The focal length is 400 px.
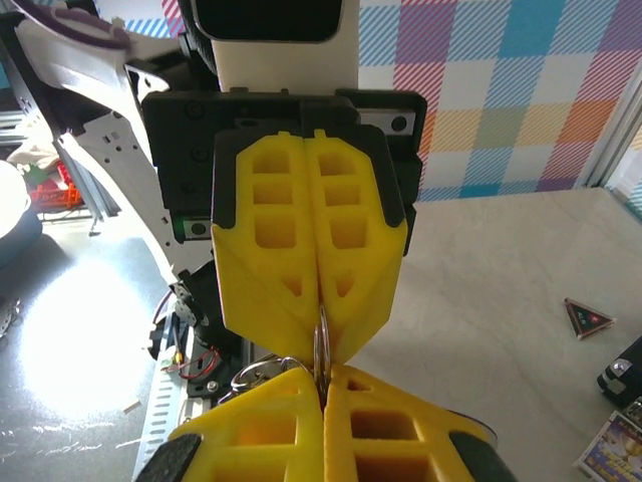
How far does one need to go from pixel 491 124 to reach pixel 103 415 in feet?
2.575

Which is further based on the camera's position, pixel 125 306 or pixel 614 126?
pixel 614 126

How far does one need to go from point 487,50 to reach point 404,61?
0.138 metres

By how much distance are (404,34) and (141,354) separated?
0.620 m

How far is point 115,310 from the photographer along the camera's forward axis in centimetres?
61.0

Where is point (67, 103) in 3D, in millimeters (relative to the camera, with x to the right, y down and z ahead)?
(-247, -137, 388)

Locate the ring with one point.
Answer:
[321,345]

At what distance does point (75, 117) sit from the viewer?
398 millimetres

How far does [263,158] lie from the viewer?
113 mm

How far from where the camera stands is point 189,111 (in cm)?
12.8

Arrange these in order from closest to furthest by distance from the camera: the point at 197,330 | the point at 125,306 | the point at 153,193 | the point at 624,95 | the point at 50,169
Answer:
the point at 153,193 < the point at 197,330 < the point at 125,306 < the point at 624,95 < the point at 50,169

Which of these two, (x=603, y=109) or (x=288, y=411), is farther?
(x=603, y=109)

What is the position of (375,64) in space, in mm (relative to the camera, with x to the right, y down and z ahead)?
(97, -289, 640)

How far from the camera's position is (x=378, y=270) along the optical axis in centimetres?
9.4

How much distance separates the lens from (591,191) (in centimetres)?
79.5

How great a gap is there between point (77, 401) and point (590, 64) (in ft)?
3.144

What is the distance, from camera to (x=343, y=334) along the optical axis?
0.286 ft

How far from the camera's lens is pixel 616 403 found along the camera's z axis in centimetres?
47.0
